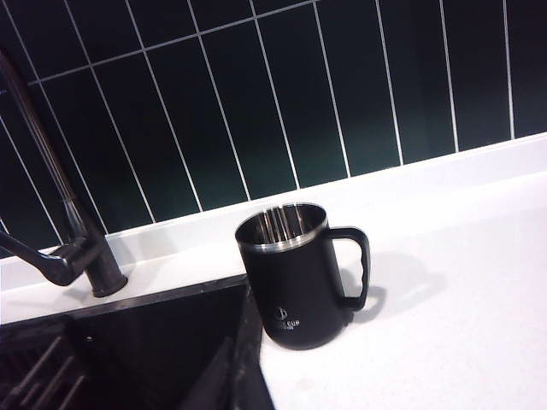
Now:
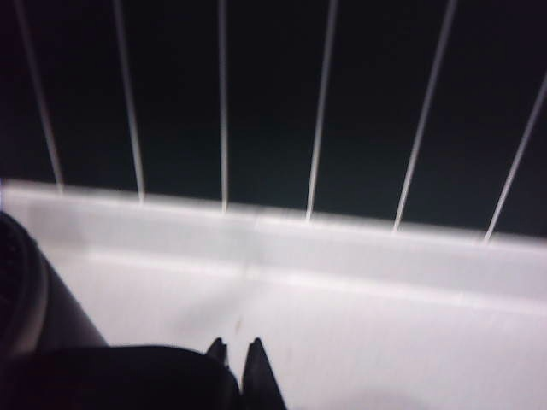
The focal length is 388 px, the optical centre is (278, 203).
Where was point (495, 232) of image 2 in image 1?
[405, 162]
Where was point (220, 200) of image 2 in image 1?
[245, 196]
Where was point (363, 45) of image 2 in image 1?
[293, 87]
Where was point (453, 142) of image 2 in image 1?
[358, 119]
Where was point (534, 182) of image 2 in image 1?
[411, 126]
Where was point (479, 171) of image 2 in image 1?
[379, 130]
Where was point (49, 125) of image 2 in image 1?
[142, 183]
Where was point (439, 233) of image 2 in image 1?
[374, 173]
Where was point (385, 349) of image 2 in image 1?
hidden
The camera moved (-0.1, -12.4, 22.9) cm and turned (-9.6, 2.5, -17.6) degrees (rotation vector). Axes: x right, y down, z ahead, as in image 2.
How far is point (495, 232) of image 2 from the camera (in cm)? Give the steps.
Match in image 1: (405, 162)
Lens distortion: small
Corrected for the turn = (405, 162) rotated by (9.6, -2.5, 17.6) degrees = (406, 135)
Shift in y = 135 − 232 = -97 px
Pixels from centre = 135 − 203 = -68 px
Depth = (focal length × move down − pixels from centre × move ahead) ÷ shift = (388 × (-12.4) − (-68) × 22.9) ÷ (-97) = (-4811.2 − (-1557.2)) ÷ (-97) = -3254 ÷ (-97) = 33.5 cm
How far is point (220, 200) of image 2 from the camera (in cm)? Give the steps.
Match in image 1: (245, 196)
Lens distortion: small
Corrected for the turn = (245, 196) rotated by (9.6, -2.5, 17.6) degrees = (241, 118)
Shift in y = 118 − 200 = -82 px
Pixels from centre = 118 − 203 = -85 px
Depth = (focal length × move down − pixels from centre × move ahead) ÷ shift = (388 × (-12.4) − (-85) × 22.9) ÷ (-82) = (-4811.2 − (-1946.5)) ÷ (-82) = -2864.7 ÷ (-82) = 34.9 cm
